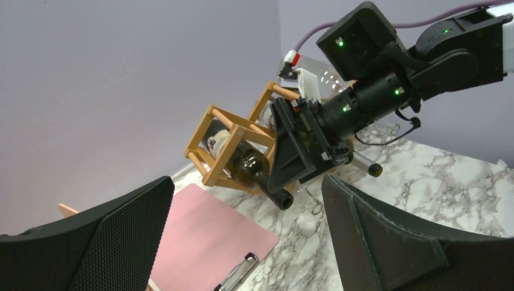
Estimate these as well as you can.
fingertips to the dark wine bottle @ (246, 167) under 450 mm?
Yes
